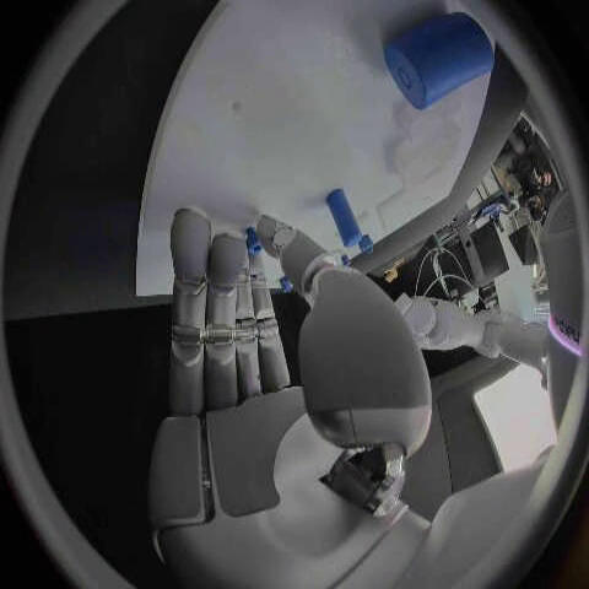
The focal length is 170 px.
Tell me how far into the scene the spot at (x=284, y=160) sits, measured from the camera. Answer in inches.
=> Roughly 3.7 in.
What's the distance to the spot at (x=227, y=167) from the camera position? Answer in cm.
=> Maybe 8.1 cm.
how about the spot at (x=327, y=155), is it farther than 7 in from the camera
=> no
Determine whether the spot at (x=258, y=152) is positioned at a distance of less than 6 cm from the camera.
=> no
